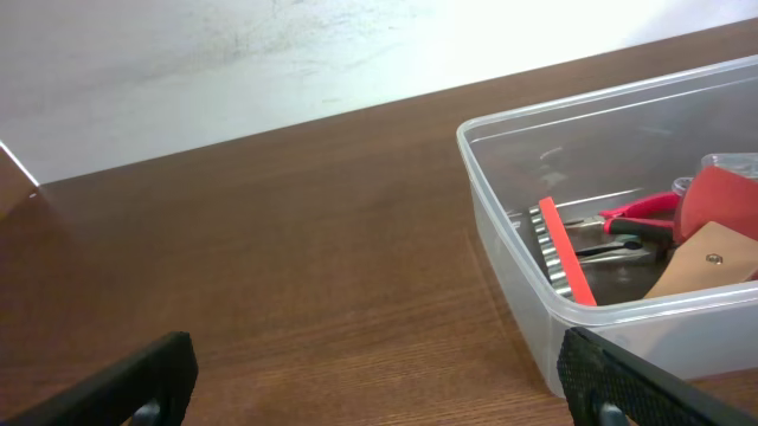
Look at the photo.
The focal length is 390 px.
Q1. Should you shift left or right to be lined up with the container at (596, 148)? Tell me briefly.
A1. Right, judging by the image.

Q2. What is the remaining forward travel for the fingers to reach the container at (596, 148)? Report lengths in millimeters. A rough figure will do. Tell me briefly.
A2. Approx. 231 mm.

